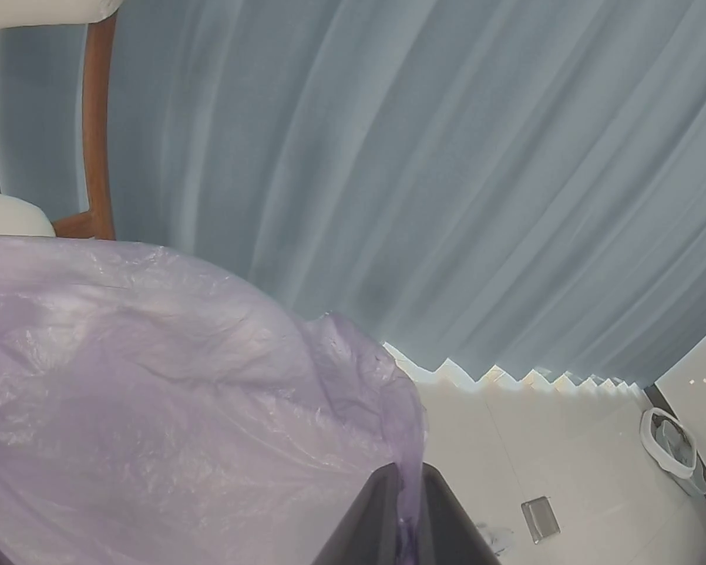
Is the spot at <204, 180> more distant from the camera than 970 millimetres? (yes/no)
No

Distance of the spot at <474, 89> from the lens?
~41 centimetres

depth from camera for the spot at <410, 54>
~34 centimetres

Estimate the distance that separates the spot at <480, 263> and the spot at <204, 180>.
~54 centimetres

